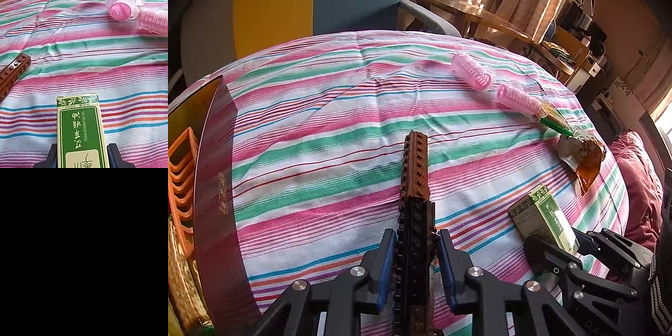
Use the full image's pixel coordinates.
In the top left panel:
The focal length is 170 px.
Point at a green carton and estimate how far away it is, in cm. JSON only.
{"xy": [82, 145], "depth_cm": 10.1}
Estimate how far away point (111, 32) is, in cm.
21.3
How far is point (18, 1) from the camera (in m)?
0.346
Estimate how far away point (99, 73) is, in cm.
17.1
